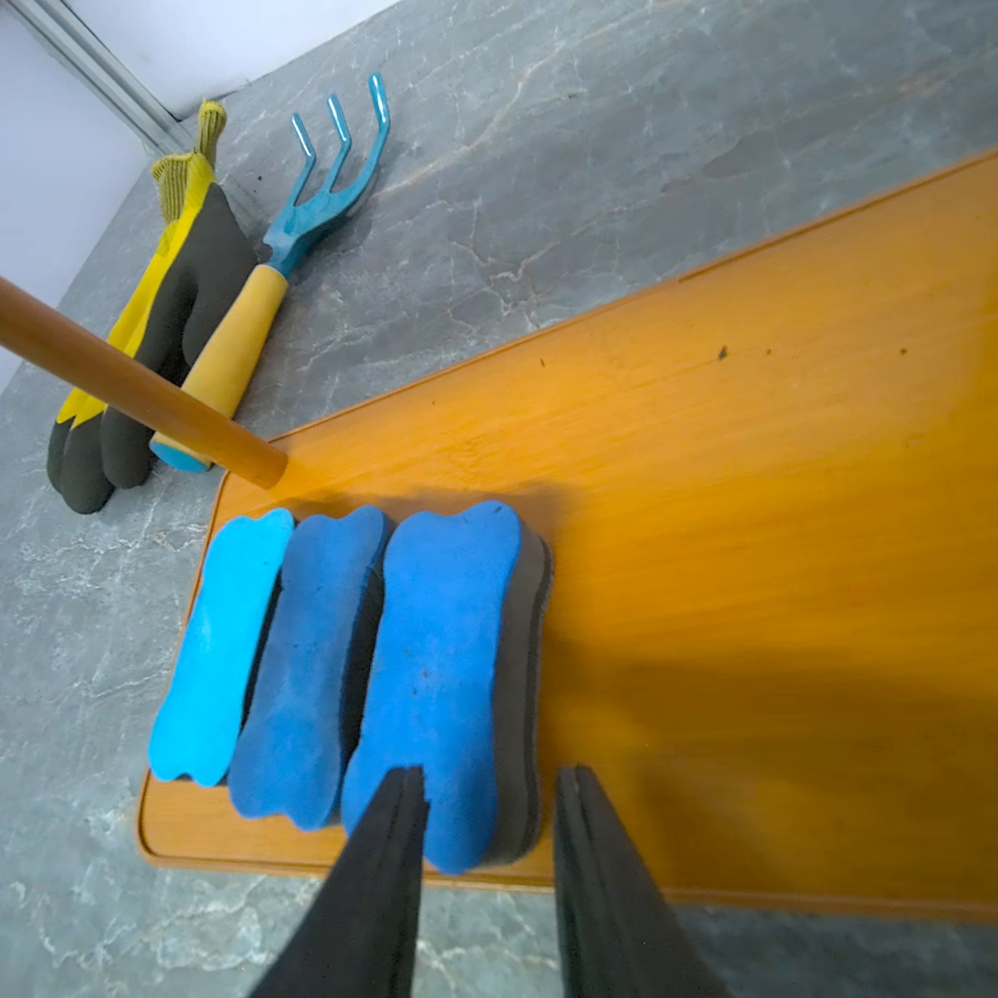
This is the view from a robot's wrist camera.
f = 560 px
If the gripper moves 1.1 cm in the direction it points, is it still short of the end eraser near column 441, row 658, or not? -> yes
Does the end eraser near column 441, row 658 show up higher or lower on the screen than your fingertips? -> higher
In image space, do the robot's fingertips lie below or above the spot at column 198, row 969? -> above
